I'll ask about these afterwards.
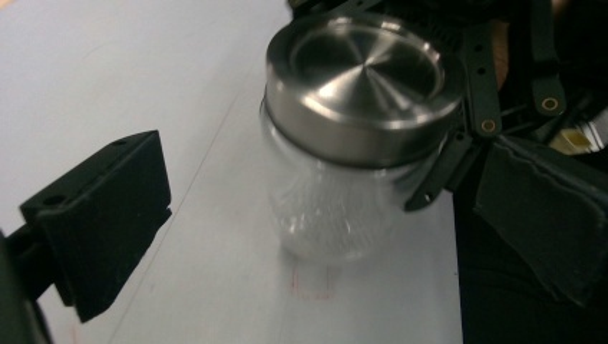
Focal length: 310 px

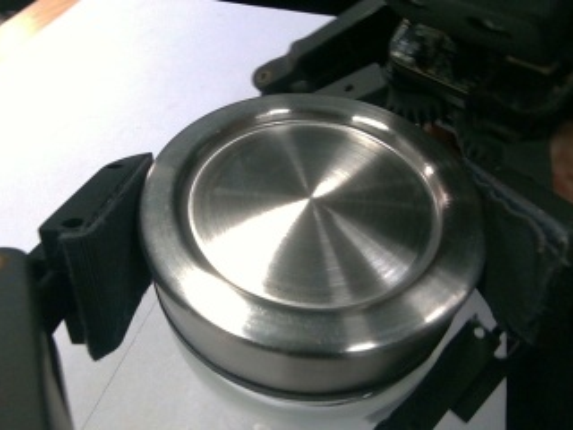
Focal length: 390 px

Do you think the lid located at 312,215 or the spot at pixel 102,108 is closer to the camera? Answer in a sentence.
That would be the lid located at 312,215.
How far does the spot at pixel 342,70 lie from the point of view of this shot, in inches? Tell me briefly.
Close to 6 inches.
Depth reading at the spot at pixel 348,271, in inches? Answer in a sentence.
It's 3 inches away.
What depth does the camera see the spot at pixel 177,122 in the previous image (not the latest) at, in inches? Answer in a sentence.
I'd estimate 11 inches.
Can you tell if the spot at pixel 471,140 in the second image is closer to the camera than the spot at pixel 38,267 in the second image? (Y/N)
N
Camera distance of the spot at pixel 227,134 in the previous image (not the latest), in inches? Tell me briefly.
Depth: 11 inches.
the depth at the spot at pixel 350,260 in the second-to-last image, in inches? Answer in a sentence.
It's about 8 inches away.
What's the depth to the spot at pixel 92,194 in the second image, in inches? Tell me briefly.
Estimated at 3 inches.
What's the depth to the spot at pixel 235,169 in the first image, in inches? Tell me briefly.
10 inches or so.
